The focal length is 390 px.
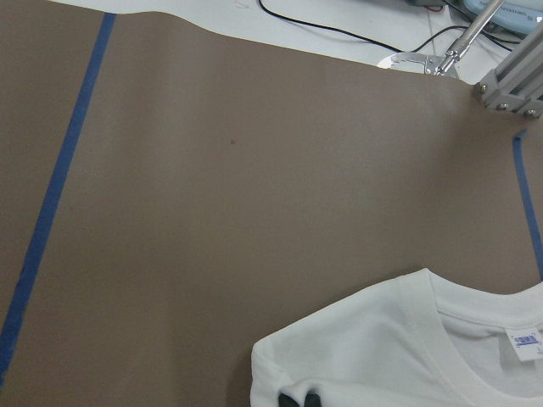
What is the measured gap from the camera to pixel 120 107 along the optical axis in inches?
12.57

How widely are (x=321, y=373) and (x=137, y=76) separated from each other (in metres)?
0.28

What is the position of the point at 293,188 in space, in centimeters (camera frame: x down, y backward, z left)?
(-1.4, -32.2, -1.8)

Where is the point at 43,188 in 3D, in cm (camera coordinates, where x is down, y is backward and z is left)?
(-1.2, -28.0, 16.2)

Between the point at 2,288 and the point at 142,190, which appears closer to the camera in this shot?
the point at 2,288

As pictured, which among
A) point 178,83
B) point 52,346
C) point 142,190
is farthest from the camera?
point 178,83

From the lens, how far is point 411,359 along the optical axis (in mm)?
282

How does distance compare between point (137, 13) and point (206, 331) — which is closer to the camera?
point (206, 331)

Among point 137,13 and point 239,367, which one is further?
point 137,13

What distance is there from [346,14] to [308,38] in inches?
3.36

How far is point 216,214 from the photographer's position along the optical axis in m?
0.30

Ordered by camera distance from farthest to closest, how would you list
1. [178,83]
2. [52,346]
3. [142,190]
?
[178,83] → [142,190] → [52,346]

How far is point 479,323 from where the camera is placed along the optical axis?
305mm

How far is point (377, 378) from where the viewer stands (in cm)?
27.2

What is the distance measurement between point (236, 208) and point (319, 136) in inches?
4.06

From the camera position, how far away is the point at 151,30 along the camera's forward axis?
1.172 ft

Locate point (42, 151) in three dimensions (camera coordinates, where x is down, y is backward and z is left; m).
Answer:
(-0.040, -0.291, 0.169)

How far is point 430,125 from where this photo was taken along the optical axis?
0.38 m

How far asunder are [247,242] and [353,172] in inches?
4.49

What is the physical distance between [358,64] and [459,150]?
5.06 inches

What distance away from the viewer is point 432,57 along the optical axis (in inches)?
21.69

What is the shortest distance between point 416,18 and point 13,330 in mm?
644

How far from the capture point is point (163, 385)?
246mm
